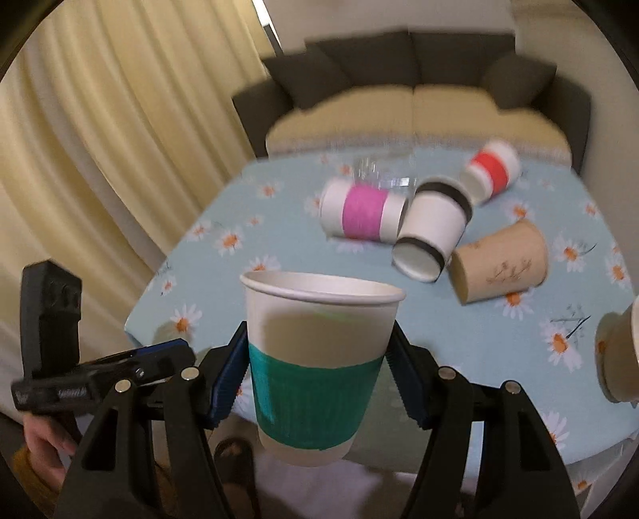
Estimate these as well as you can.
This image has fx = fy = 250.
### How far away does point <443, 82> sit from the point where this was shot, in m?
0.795 m

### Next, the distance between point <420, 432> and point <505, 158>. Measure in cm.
34.6 cm

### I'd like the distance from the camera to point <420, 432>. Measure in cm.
14.7 cm

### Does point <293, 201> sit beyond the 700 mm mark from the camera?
nope

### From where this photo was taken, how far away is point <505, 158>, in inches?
9.5 in

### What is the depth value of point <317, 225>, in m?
0.345 m

